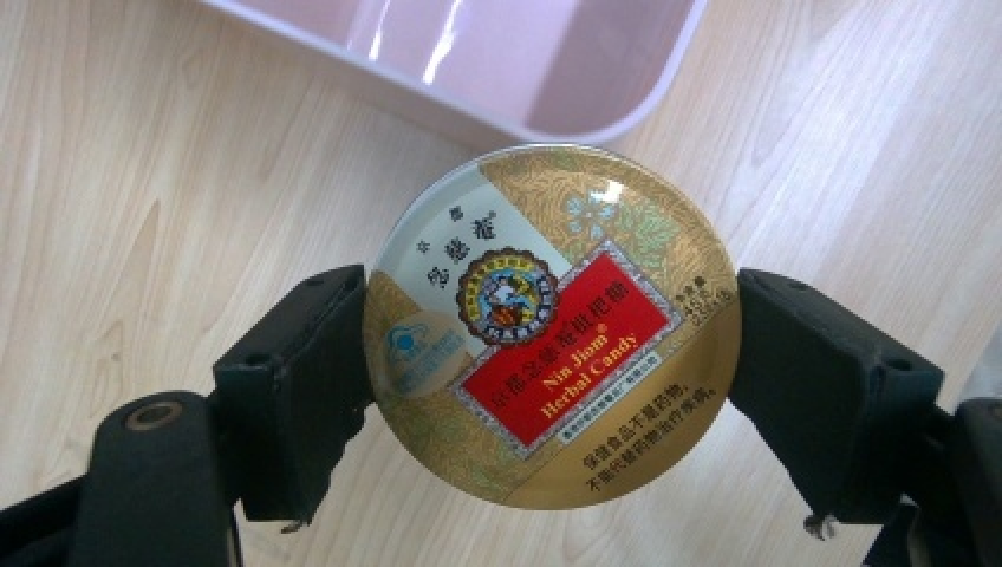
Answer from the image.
The width of the round tin is 6.5cm.
From where the picture was taken, the round tin is about 8.6cm away.
